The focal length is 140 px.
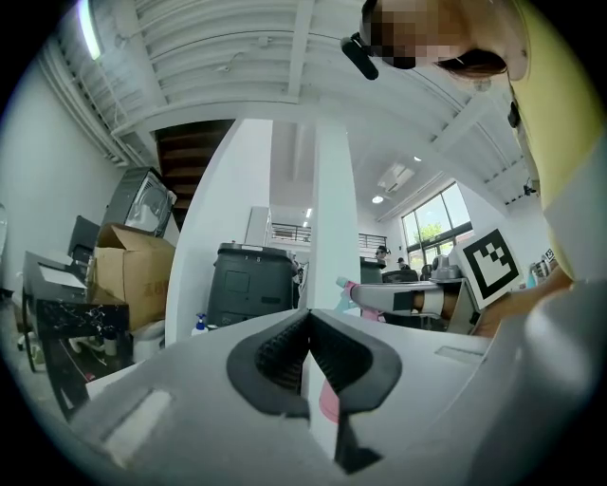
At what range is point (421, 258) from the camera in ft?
16.616

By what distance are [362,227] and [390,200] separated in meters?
1.836

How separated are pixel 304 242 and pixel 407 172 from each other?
16.935 ft

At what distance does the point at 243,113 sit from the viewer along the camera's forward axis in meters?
1.117

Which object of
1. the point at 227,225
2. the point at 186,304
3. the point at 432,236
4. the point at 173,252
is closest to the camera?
the point at 186,304

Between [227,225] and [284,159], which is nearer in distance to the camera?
[227,225]

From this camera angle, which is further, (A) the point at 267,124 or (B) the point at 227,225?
(A) the point at 267,124

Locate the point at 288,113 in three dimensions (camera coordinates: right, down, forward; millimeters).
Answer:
(-161, -1257, 1135)

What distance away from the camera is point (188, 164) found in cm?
161.2

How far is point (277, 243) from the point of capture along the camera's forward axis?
20.759ft

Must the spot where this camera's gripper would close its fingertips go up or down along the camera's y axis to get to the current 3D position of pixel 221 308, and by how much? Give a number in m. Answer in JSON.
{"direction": "down", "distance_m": 0.360}

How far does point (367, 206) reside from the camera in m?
6.681

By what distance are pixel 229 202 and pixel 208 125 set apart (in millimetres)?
1191

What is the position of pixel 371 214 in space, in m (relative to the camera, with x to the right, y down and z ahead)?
(3.477, -1.400, 7.076)

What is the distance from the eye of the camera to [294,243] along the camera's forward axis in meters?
6.455

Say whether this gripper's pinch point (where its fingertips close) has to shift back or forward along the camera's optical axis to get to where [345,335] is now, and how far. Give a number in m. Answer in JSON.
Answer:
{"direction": "back", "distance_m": 0.040}

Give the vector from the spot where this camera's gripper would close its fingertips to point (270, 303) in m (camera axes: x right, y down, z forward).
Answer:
(-0.219, 0.332, 0.715)

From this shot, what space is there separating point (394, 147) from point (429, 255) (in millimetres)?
5571

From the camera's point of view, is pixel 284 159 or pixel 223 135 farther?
pixel 284 159

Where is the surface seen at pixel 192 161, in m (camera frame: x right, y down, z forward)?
(-1.608, -1.123, 1.573)

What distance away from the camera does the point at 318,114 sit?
1.131 meters

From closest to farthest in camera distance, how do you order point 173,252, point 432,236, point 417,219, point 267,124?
1. point 173,252
2. point 267,124
3. point 432,236
4. point 417,219

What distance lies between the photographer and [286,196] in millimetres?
6137

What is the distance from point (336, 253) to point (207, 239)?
94.0 centimetres

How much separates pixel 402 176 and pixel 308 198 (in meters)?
3.991

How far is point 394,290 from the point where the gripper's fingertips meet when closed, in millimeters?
90

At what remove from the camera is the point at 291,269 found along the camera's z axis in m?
0.984
